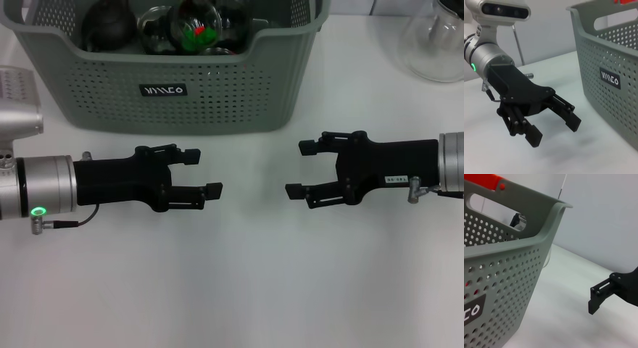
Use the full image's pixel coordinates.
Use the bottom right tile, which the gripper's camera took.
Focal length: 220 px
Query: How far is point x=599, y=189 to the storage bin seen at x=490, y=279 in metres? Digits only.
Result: 0.717
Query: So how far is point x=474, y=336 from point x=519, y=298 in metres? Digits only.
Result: 0.074
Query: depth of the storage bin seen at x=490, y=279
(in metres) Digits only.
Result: 0.170
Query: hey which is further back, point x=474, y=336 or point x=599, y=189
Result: point x=599, y=189
